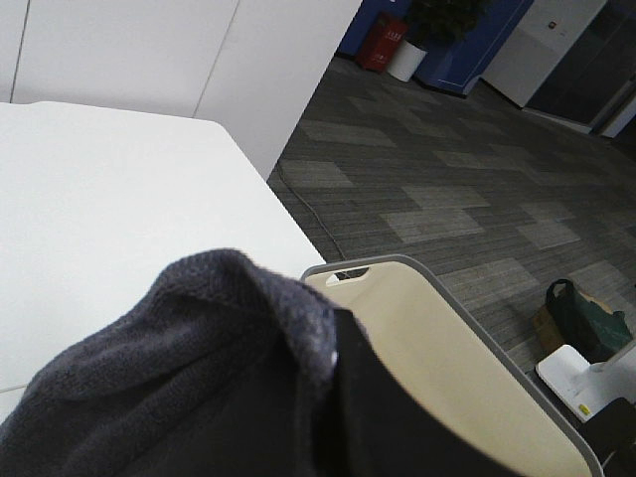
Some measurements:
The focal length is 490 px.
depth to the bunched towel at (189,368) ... 12.2 centimetres
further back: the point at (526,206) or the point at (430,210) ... the point at (526,206)
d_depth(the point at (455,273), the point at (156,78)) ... 179.6 centimetres
